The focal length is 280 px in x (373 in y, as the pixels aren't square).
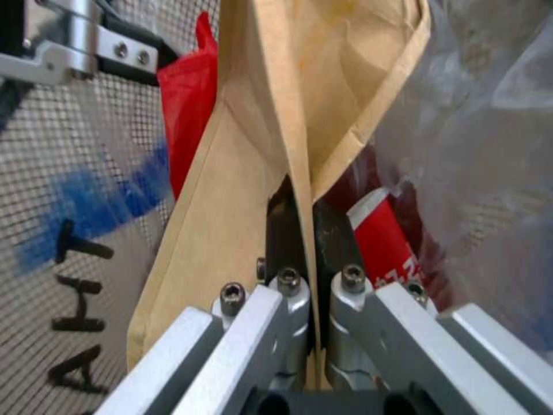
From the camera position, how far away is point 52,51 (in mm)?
124

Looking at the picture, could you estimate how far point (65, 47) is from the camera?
12.8cm

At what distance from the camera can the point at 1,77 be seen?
0.119 m

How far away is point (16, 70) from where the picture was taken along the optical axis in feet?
0.391

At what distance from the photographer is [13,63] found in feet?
0.385

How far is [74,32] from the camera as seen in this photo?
128 millimetres

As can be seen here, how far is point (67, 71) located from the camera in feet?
0.430

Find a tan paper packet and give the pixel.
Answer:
[230, 196]
